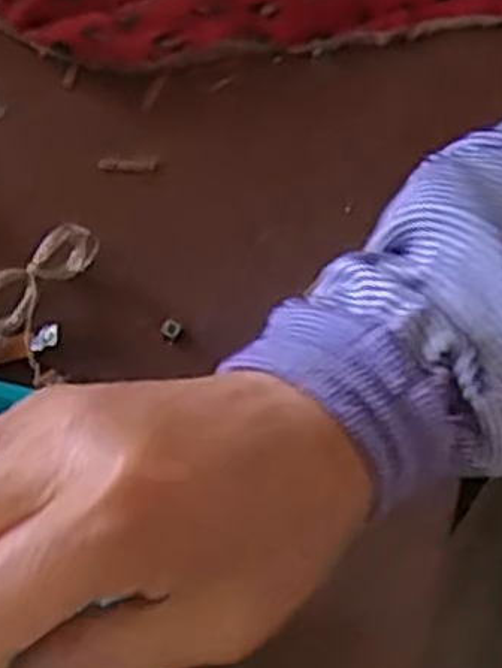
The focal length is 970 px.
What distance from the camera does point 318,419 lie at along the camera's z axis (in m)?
0.25

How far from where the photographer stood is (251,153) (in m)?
0.42

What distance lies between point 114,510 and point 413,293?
116 millimetres

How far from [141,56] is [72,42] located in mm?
30

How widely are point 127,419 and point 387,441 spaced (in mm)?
74

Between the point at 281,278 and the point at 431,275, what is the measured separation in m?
0.12

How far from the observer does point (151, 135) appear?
1.354 ft

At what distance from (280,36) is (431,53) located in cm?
6.6

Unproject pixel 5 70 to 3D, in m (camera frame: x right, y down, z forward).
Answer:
(-0.106, -0.111, 0.424)

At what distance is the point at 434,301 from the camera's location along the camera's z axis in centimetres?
27.3

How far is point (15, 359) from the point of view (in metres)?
0.36

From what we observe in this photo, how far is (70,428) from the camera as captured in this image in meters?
0.22

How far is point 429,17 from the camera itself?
1.462ft

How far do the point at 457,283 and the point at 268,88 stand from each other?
18.7cm

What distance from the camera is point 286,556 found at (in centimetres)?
22.9

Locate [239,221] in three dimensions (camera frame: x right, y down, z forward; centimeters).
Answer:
(-0.5, -4.4, 40.3)

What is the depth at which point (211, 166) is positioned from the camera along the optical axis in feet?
1.35

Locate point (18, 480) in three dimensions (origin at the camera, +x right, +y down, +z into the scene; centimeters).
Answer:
(-5.3, 3.3, 21.4)
